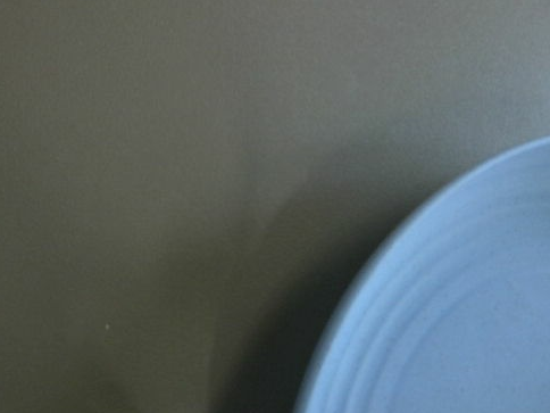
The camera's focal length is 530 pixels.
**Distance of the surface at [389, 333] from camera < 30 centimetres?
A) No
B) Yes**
B

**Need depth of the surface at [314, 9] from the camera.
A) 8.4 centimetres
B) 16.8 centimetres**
B

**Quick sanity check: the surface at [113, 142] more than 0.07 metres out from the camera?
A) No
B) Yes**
B

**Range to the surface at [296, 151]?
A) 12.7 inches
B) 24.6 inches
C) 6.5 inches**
C

